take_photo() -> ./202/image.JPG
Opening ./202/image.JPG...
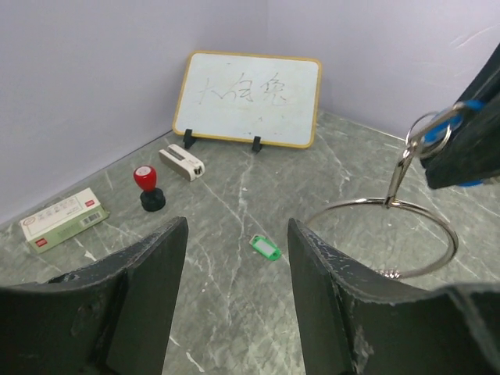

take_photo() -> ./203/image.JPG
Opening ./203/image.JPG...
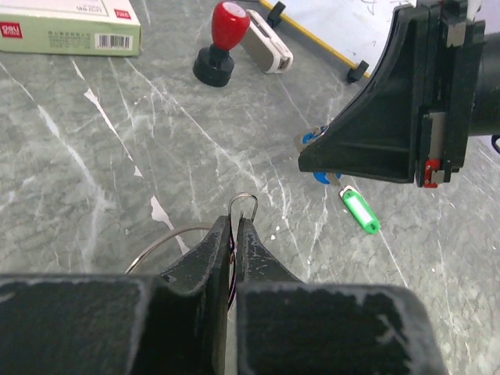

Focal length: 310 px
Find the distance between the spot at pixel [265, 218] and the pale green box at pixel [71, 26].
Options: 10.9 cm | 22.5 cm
22.5 cm

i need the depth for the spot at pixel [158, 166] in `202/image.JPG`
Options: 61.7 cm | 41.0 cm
61.7 cm

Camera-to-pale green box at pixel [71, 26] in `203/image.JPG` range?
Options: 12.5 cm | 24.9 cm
24.9 cm

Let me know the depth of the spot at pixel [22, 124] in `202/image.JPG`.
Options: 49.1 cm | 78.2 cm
49.1 cm

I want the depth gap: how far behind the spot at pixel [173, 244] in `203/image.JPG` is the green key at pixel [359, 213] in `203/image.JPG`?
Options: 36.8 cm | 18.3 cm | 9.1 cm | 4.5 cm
9.1 cm

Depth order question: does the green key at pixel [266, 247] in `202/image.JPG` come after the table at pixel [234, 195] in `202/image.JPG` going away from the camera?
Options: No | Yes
No

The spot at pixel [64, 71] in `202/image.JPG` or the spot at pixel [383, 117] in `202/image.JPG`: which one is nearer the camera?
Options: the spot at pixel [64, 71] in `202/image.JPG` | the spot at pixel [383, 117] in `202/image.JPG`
the spot at pixel [64, 71] in `202/image.JPG`

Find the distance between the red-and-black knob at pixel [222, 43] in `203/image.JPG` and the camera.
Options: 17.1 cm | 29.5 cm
29.5 cm

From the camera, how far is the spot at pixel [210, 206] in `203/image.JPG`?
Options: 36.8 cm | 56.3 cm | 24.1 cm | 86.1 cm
24.1 cm

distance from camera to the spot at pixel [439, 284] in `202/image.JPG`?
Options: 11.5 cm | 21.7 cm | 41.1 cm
41.1 cm

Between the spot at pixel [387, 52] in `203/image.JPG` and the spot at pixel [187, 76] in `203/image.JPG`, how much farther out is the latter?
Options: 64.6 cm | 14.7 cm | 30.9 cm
14.7 cm

